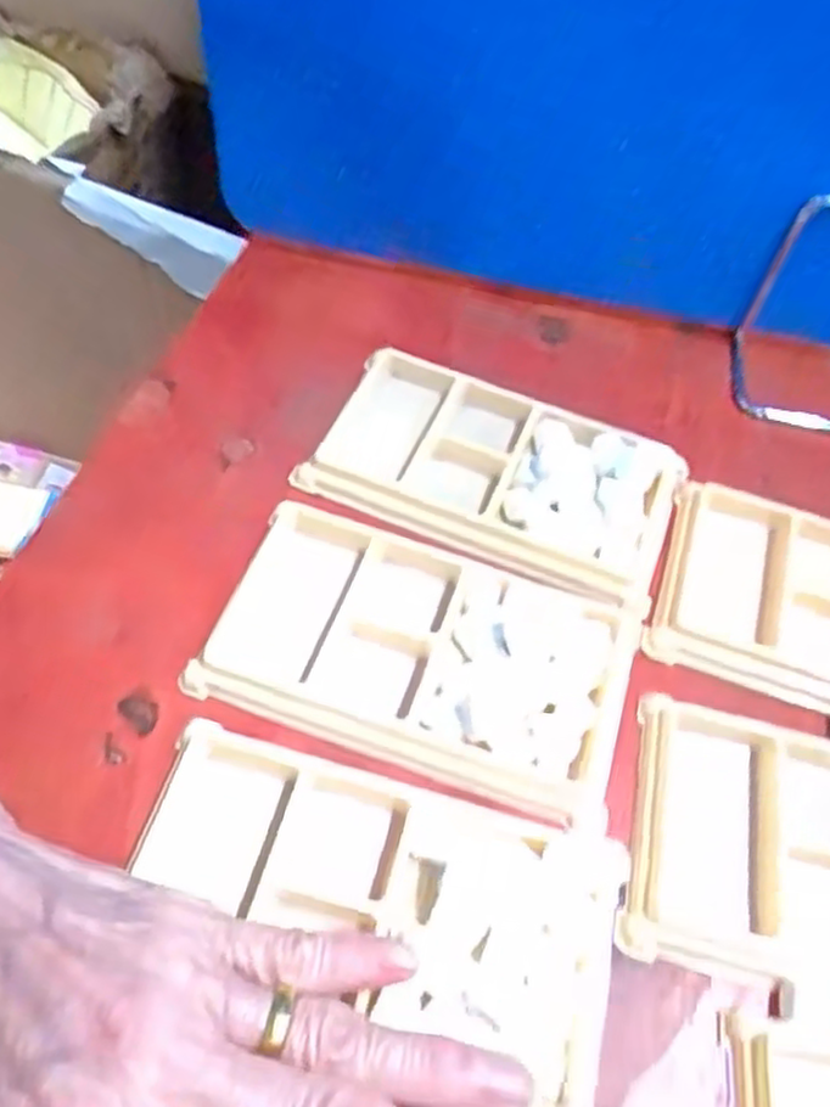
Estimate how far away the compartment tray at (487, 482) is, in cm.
32.6
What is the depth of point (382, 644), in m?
0.28
